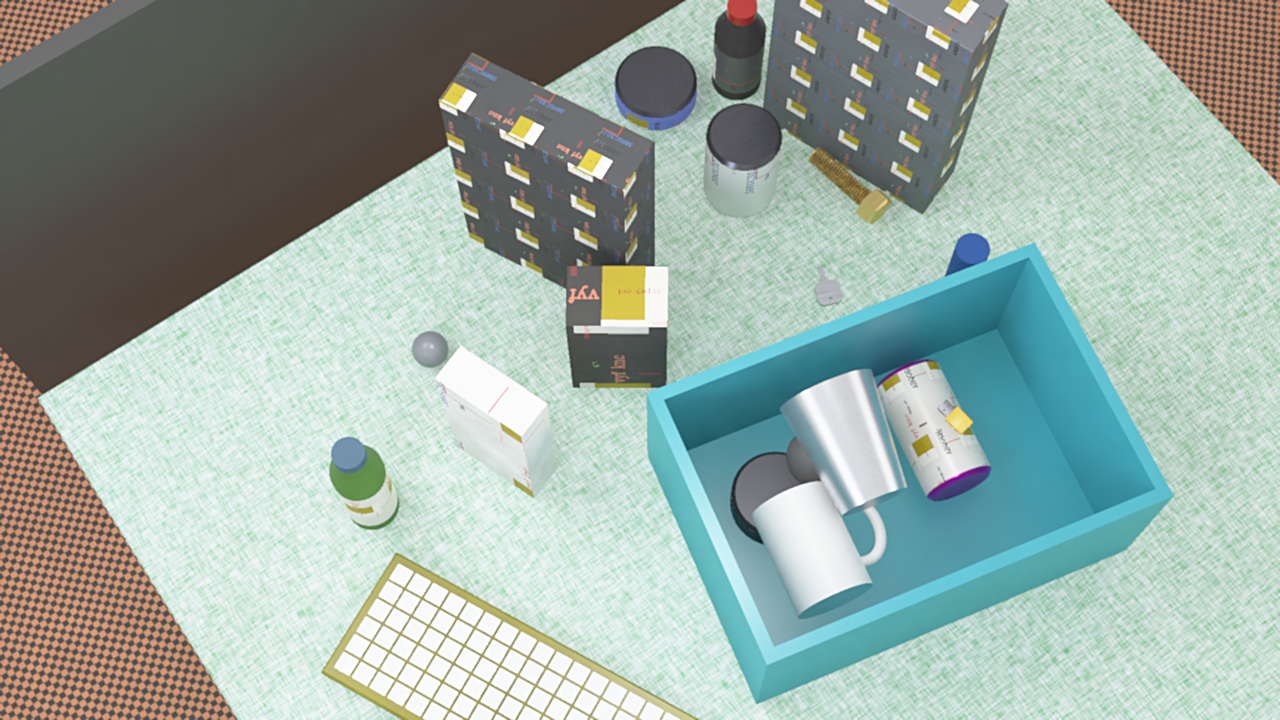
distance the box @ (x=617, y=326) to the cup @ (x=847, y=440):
0.8 ft.
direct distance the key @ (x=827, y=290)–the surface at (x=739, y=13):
0.9 ft.
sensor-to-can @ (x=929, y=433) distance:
5.5 ft.
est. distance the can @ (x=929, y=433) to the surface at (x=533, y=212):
1.4 ft.
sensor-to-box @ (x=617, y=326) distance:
5.3 ft.
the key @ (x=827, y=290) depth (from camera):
5.9 ft.
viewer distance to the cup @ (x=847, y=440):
5.1 ft.
